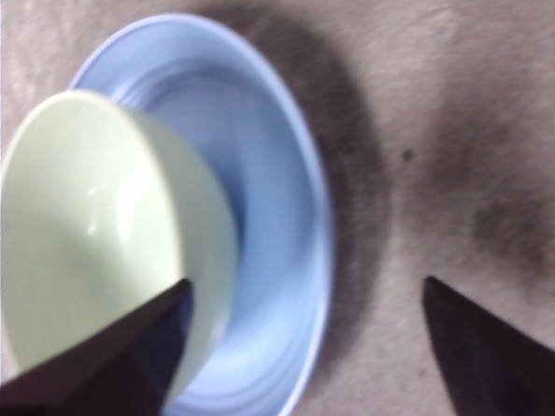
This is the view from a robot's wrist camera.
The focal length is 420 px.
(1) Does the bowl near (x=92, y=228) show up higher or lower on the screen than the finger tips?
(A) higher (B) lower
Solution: A
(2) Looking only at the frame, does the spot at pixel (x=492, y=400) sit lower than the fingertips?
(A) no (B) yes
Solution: B
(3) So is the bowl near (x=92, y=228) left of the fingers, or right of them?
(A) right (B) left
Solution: B
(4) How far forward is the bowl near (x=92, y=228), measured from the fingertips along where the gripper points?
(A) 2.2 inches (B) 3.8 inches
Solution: B
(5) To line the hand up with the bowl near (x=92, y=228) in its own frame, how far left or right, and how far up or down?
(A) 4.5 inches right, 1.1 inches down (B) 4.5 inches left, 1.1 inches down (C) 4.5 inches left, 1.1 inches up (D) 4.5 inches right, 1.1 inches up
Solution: B
